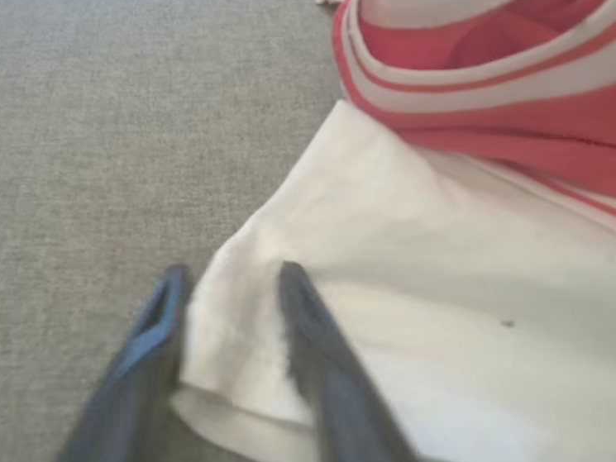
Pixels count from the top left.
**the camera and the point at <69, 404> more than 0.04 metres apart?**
Yep.

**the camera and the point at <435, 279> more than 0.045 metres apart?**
Yep.

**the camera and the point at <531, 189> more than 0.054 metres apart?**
Yep.

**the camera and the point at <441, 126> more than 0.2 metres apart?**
Nope.

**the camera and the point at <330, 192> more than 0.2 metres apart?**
Nope.

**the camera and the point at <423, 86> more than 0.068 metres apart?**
Yep.

